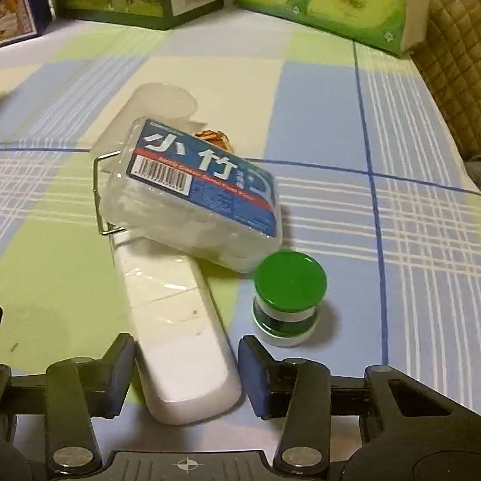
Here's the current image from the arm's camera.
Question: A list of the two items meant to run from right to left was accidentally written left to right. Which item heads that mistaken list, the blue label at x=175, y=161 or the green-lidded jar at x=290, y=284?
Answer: the blue label

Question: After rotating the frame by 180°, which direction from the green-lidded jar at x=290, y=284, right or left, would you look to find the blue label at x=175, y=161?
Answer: right

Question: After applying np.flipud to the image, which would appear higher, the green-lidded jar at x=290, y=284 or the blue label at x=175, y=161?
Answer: the green-lidded jar

